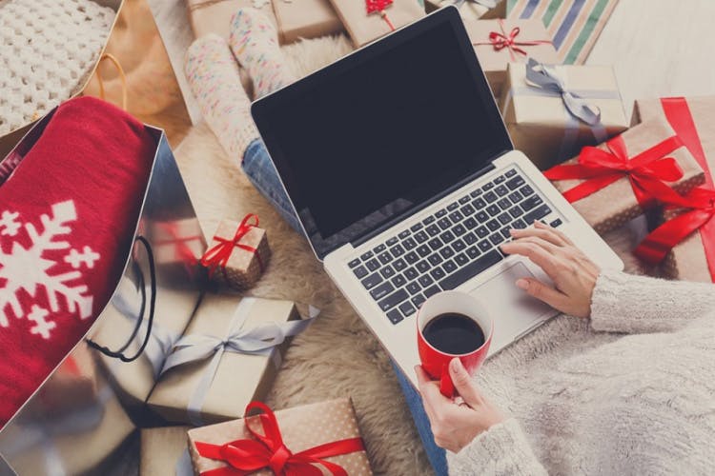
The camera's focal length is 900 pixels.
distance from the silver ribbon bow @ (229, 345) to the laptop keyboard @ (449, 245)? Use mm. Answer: approximately 340 mm
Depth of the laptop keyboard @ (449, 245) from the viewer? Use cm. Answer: approximately 121.3 cm
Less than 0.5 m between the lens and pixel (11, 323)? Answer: no
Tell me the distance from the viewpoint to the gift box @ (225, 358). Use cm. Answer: approximately 126.3 cm
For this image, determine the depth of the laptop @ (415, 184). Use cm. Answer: approximately 123.5 cm
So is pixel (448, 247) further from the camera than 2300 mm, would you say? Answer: no
